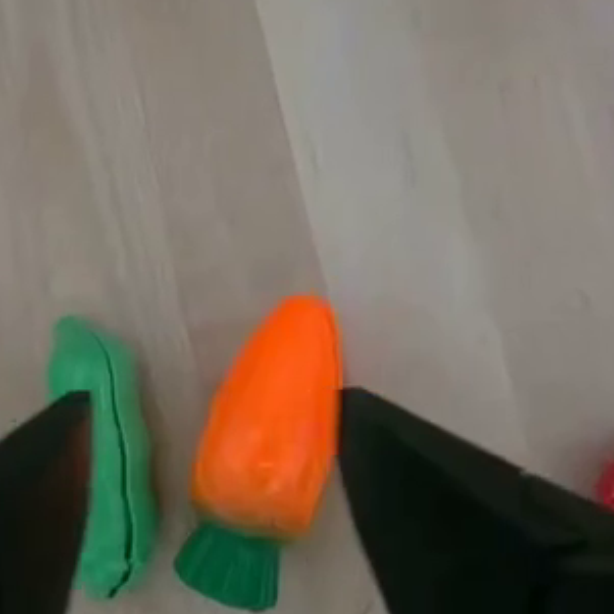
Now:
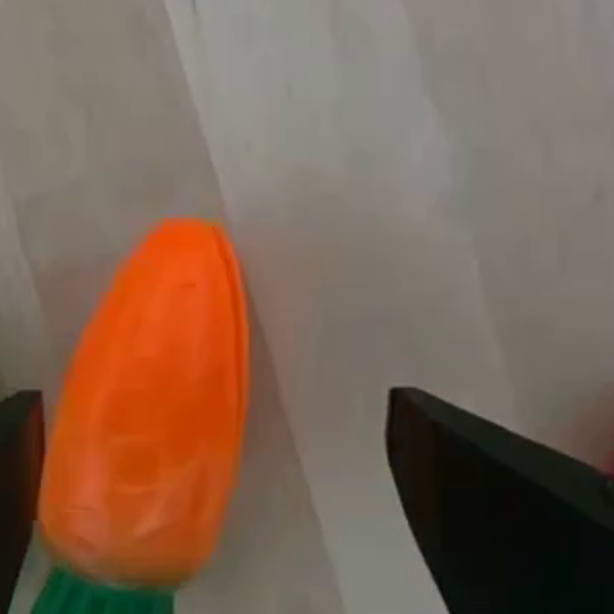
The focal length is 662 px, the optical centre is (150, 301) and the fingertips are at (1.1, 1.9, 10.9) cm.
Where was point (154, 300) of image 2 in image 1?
[281, 350]
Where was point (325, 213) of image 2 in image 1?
[398, 301]
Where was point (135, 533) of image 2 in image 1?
[266, 496]
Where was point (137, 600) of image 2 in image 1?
[261, 549]
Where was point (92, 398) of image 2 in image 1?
[235, 412]
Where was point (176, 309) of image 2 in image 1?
[296, 352]
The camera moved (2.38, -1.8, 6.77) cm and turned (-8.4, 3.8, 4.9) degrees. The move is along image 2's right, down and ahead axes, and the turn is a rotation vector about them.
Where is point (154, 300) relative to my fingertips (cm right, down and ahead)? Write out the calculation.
Same point in image 1: (281, 350)
Lens distortion: small
Corrected for the turn = (281, 350) rotated by (8.4, -3.8, -4.9) degrees = (236, 243)
Disparity in x = 236 - 154 = 82 px
Pixels from centre = 236 - 150 = 86 px
Depth = (focal length * move right - pixels from centre * move ahead) / disparity = (662 * 2.38 - 86 * 6.77) / 82 = (1575.56 - 582.22) / 82 = 993.34 / 82 = 12.1 cm
Right of the camera = (x - centre x) * depth / focal length = (154 - 150) * 12.1 / 662 = 0.1 cm
Down from the camera = (y - centre y) * depth / focal length = (300 - 301) * 12.1 / 662 = 0.0 cm
Offset = (right, down, depth) - fingertips = (0.1, 0.0, 12.1) - (1.1, 1.9, 10.9) = (-1.0, -1.9, 1.2) cm
Between the fingers? no
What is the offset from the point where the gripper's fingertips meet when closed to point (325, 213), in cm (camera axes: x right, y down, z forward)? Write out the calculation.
Same point in image 1: (398, 301)
Lens distortion: small
Corrected for the turn = (398, 301) rotated by (8.4, -3.8, -4.9) degrees = (347, 185)
Disparity in y = 185 - 213 = -28 px
Pixels from centre = 185 - 301 = -116 px
Depth = (focal length * move down - pixels from centre * move ahead) / disparity = (662 * (-1.8) - (-116) * 6.77) / (-28) = (-1191.6 - (-785.32)) / (-28) = -406.28 / (-28) = 14.5 cm
Right of the camera = (x - centre x) * depth / focal length = (325 - 150) * 14.5 / 662 = 3.8 cm
Down from the camera = (y - centre y) * depth / focal length = (213 - 301) * 14.5 / 662 = -1.9 cm
Offset = (right, down, depth) - fingertips = (3.8, -1.9, 14.5) - (1.1, 1.9, 10.9) = (2.7, -3.8, 3.6) cm
Between the fingers? no
